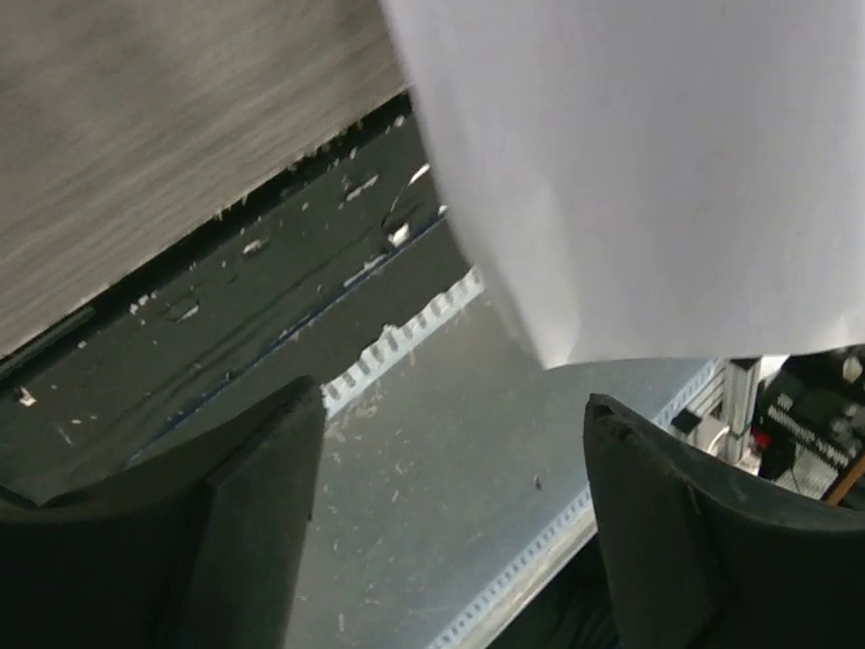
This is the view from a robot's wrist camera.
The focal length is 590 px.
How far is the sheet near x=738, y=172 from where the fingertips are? 104 millimetres.
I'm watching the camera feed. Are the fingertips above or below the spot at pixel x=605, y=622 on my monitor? Above.
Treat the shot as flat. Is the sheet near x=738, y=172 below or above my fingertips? Above.
